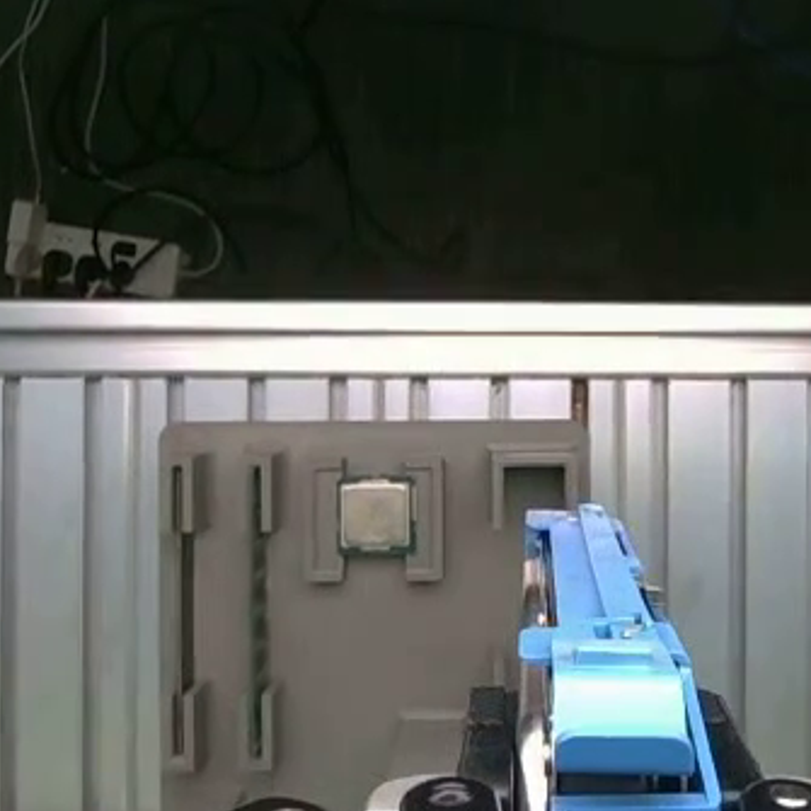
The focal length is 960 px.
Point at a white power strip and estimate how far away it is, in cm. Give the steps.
Location: (49, 250)
Opposite edges: (8, 237), (177, 280)
Span in pixels = sqrt((177 - 8)^2 + (280 - 237)^2) = 174 px
True span: about 23.0 cm
Depth = focal length * true span / span in pixels = 960 * 23.0 / 174 = 126.9 cm
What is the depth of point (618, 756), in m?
0.12
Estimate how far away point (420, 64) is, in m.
1.30
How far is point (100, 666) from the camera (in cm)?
46.7
